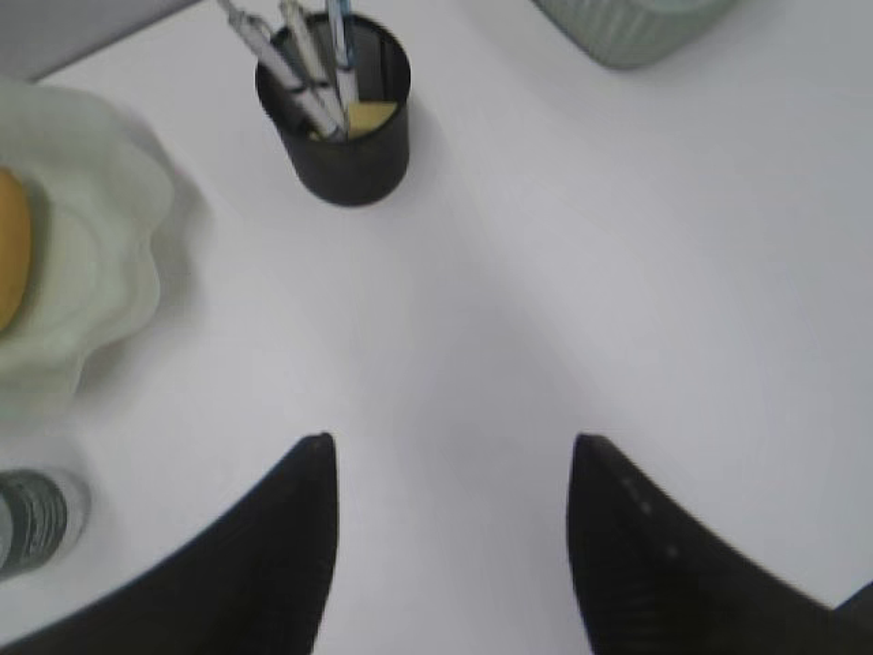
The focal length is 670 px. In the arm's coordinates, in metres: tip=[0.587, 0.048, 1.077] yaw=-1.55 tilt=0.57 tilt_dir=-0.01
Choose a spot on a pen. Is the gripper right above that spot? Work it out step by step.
Pen: at (253, 30)
Spot straight below the gripper: (430, 458)
Gap right in the image: about -0.094 m
Gap up in the image: about 0.211 m
Image right, in the arm's axes = (cos(yaw), sin(yaw)) = (cos(-1.55), sin(-1.55)) = (0.021, -1.000)
Image up, in the arm's axes = (-sin(yaw), cos(yaw)) = (1.000, 0.021)
Move = gap right * image right + gap up * image up = -0.094 * (0.021, -1.000) + 0.211 * (1.000, 0.021) = (0.209, 0.098) m
Goal = tip + move = (0.587, 0.048) + (0.209, 0.098) = (0.796, 0.146) m
Length of the move = sqrt(0.209^2 + 0.098^2) = 0.231 m
Lined up (within 0.02 m)? 0.231 >= 0.02, so no
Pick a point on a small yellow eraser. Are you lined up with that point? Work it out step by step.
Small yellow eraser: at (368, 116)
Spot straight below the gripper: (430, 458)
Gap right in the image: about -0.040 m
Gap up in the image: about 0.195 m
Image right, in the arm's axes = (cos(yaw), sin(yaw)) = (cos(-1.55), sin(-1.55)) = (0.021, -1.000)
Image up, in the arm's axes = (-sin(yaw), cos(yaw)) = (1.000, 0.021)
Move = gap right * image right + gap up * image up = -0.040 * (0.021, -1.000) + 0.195 * (1.000, 0.021) = (0.194, 0.044) m
Goal = tip + move = (0.587, 0.048) + (0.194, 0.044) = (0.781, 0.092) m
Length of the move = sqrt(0.194^2 + 0.044^2) = 0.199 m
Lined up (within 0.02 m)? 0.199 >= 0.02, so no
